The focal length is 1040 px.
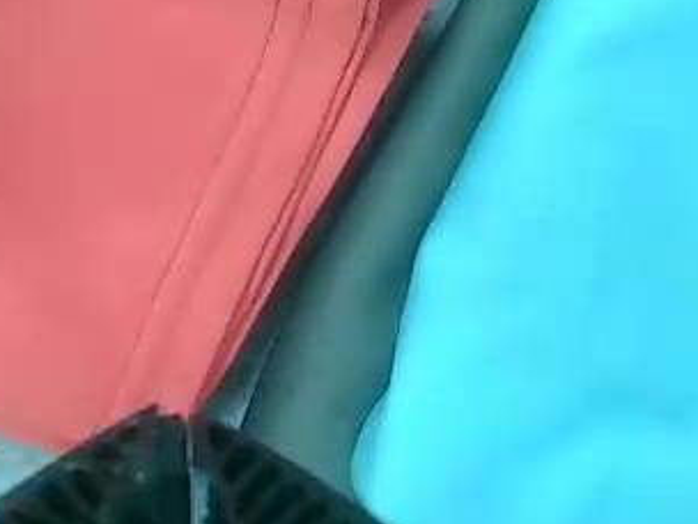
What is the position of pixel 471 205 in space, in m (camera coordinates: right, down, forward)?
(0.025, -0.012, 0.221)

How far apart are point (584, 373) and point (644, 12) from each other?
0.246 ft

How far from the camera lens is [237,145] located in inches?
8.68

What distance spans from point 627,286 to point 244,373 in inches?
3.54

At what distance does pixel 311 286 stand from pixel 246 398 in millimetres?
34

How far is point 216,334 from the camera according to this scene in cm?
22.1

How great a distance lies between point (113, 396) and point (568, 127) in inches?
4.44

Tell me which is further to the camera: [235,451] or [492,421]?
[492,421]

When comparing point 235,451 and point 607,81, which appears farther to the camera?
point 607,81

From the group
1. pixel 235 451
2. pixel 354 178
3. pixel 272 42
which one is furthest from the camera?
pixel 354 178

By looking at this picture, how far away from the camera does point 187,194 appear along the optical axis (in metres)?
0.223

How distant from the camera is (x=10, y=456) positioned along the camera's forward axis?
0.806ft

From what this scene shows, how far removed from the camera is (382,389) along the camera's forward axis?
0.236 m

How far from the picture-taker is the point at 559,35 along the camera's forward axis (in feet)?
0.721

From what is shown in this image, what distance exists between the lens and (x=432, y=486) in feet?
0.719

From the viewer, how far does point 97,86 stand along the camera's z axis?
0.721ft

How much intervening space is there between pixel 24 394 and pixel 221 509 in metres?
0.128

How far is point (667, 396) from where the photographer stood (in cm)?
23.3

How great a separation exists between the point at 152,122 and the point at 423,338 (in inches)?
2.89

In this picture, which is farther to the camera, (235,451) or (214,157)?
(214,157)

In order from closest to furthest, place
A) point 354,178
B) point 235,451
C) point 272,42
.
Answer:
1. point 235,451
2. point 272,42
3. point 354,178

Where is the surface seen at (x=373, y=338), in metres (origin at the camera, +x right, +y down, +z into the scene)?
(0.005, 0.017, 0.235)

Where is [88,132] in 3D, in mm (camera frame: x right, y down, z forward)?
(-56, -28, 221)
